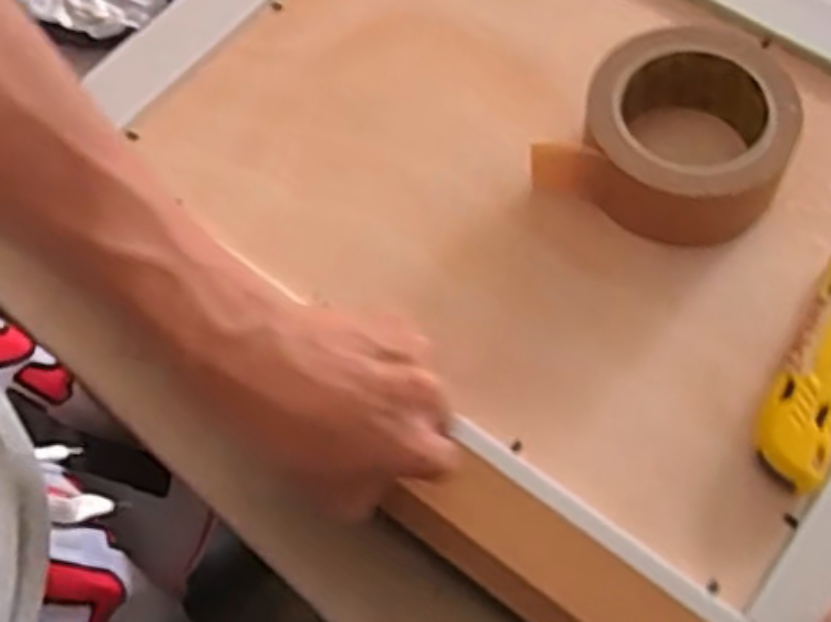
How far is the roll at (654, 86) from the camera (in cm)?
53.6
